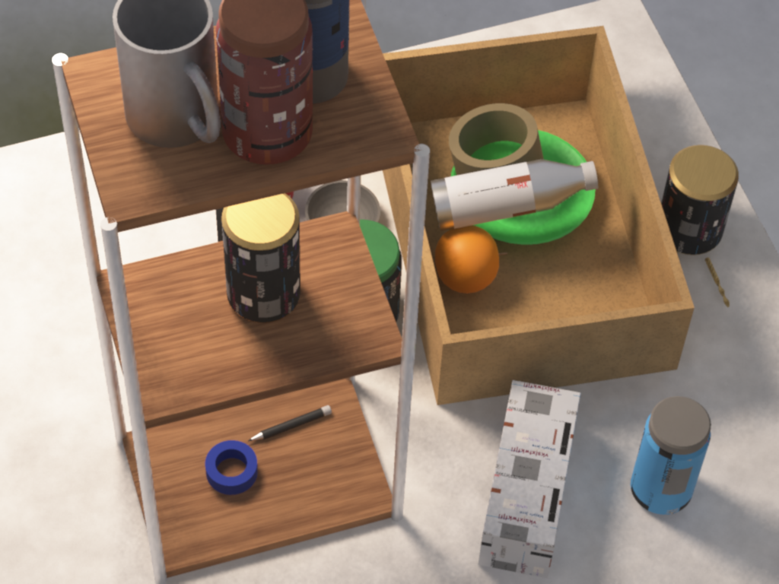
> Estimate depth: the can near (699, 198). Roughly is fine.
roughly 2.2 m
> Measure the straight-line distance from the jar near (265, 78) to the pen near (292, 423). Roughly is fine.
roughly 0.7 m
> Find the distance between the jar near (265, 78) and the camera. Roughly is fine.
roughly 1.5 m
